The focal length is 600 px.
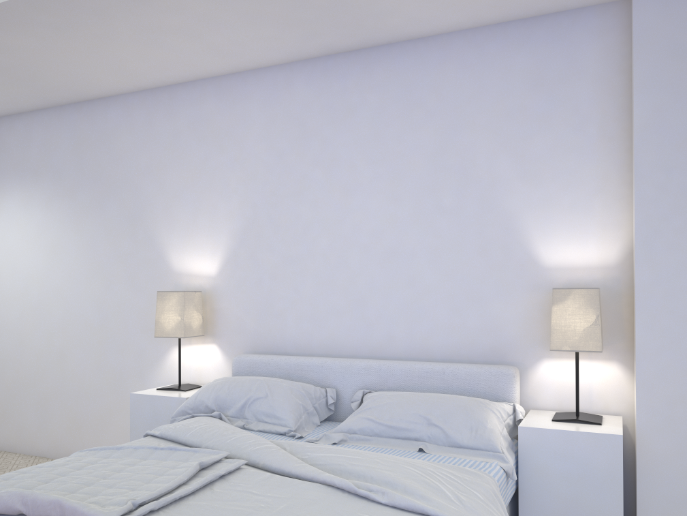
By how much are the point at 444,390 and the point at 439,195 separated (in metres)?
1.00

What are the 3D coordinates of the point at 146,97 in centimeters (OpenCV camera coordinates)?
(-129, -105, 400)

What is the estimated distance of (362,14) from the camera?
2964 millimetres

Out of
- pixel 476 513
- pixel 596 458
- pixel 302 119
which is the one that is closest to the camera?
pixel 476 513

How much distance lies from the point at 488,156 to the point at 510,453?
144 cm

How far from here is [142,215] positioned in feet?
13.0

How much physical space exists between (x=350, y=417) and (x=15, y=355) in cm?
297

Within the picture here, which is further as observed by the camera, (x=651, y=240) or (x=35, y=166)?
(x=35, y=166)

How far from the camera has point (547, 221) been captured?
9.54ft

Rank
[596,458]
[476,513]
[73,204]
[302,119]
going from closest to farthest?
[476,513] < [596,458] < [302,119] < [73,204]

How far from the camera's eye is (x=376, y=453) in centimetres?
224

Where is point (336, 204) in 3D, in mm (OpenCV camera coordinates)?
(-38, -298, 3382)

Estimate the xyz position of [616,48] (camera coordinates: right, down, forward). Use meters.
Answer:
(1.25, -0.96, 2.83)

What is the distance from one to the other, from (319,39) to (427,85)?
0.62 m

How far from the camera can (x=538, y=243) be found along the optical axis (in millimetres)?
2919

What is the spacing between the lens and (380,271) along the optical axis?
3.25 m

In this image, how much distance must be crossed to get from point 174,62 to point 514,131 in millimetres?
1961

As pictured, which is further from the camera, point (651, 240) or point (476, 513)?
point (651, 240)

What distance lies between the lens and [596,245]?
281cm

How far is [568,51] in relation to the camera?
2.92 meters

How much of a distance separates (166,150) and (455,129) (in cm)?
188

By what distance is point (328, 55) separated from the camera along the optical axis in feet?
11.3

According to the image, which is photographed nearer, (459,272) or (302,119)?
(459,272)
